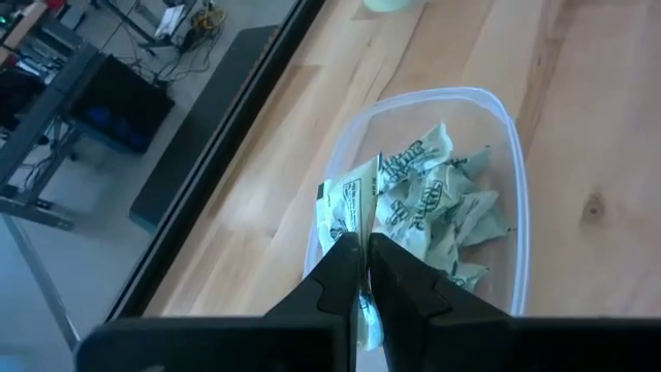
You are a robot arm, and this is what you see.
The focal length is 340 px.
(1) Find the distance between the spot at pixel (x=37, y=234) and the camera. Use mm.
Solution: 2607
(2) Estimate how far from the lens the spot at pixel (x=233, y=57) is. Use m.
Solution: 2.270
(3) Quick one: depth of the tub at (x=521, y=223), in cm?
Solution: 17.0
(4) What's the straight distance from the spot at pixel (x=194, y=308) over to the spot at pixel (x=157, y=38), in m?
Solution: 3.114
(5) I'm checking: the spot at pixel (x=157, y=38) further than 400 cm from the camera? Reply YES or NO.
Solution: NO
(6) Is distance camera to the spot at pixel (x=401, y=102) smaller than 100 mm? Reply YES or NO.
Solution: NO
